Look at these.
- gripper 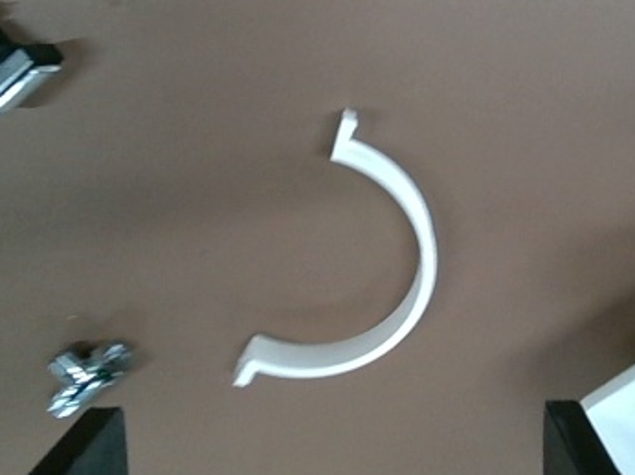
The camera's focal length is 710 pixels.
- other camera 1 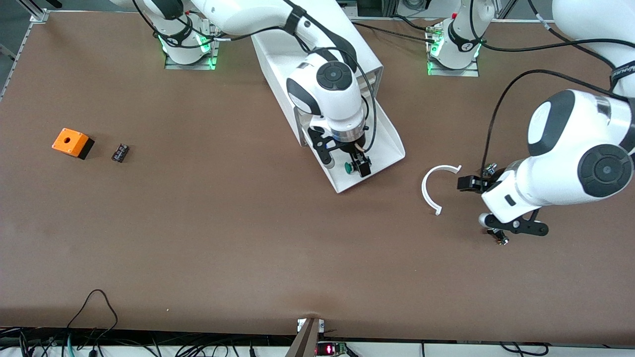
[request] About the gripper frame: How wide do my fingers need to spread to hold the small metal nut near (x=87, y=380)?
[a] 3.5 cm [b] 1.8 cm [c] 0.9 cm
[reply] [a]
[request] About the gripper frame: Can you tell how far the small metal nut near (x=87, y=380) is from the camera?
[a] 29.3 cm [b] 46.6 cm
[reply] [b]
